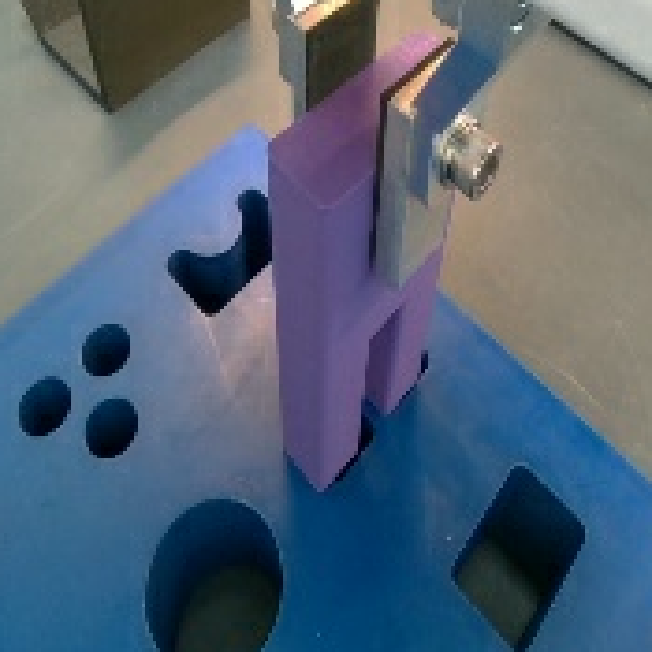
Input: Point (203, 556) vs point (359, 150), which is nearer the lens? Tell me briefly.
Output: Point (359, 150) sits closer.
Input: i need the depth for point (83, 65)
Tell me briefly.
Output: I'd estimate 376 millimetres.
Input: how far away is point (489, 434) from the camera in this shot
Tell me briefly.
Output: It's about 210 millimetres away.
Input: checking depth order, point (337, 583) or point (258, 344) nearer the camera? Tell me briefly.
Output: The closer one is point (337, 583).
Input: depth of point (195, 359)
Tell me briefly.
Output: Around 221 millimetres.
